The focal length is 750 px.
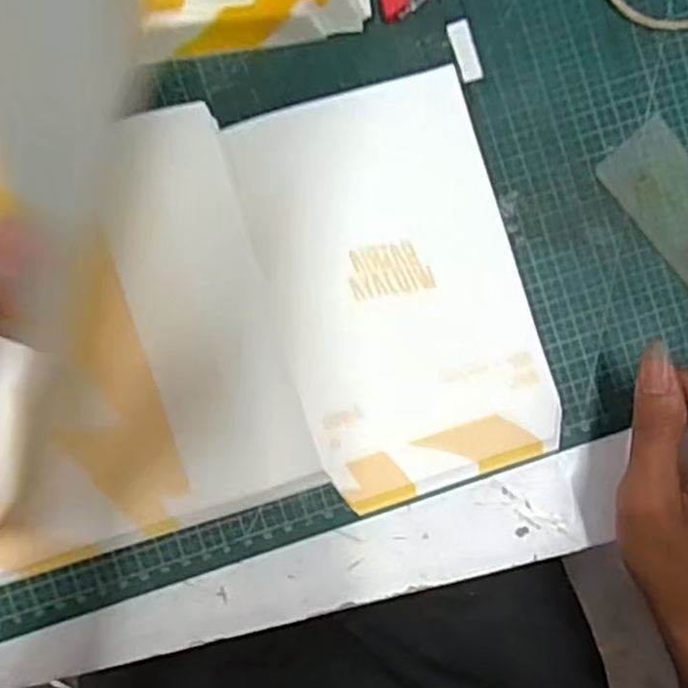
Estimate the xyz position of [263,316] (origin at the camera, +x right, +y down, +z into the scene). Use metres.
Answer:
(-0.035, -0.011, 0.348)

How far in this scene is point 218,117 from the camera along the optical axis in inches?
14.32

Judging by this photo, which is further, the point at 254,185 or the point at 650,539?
the point at 254,185

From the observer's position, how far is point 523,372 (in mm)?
344

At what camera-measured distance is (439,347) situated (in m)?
0.350

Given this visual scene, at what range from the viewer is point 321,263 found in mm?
350

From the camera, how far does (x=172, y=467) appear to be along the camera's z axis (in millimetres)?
348

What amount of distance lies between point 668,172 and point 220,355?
0.749 ft

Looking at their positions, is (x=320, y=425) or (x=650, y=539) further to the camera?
(x=320, y=425)

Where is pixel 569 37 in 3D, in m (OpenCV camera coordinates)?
(0.108, -0.144, 0.362)

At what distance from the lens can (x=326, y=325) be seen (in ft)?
1.145

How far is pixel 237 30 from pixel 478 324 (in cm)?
16.8

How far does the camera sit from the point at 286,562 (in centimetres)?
35.2

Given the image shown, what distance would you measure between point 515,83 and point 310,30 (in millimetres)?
97

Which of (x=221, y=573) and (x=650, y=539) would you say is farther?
(x=221, y=573)

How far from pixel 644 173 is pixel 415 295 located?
12.5cm

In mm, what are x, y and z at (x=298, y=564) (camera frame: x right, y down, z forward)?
(-21, 105, 352)

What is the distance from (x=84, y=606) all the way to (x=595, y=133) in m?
0.327

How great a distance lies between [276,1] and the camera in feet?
1.151

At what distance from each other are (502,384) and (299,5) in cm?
18.9

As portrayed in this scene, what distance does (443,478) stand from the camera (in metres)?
0.347
